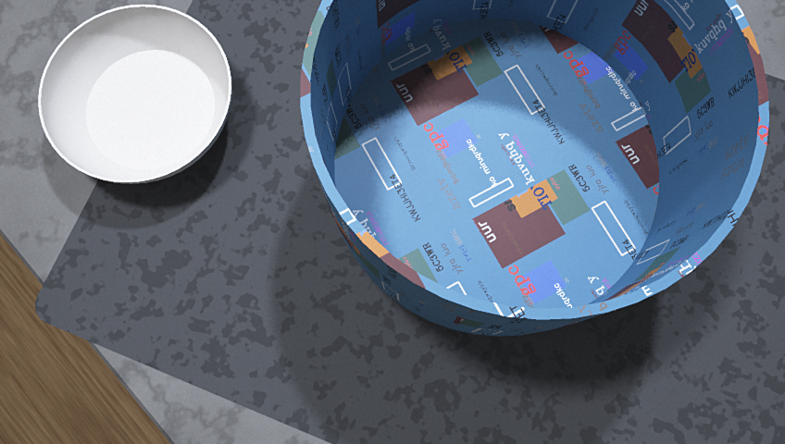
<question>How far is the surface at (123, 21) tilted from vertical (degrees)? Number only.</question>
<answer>23</answer>
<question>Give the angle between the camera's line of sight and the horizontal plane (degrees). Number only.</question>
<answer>76</answer>
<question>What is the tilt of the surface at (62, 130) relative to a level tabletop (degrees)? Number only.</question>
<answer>61</answer>
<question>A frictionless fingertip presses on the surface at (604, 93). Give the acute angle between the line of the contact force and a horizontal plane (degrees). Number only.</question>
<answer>90</answer>
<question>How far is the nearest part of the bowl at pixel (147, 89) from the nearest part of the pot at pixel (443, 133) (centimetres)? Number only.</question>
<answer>5</answer>
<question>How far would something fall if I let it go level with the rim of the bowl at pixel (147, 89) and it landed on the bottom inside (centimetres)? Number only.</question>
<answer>2</answer>
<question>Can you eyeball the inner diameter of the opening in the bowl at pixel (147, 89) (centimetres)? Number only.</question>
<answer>9</answer>
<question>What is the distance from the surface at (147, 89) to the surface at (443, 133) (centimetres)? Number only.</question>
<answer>15</answer>
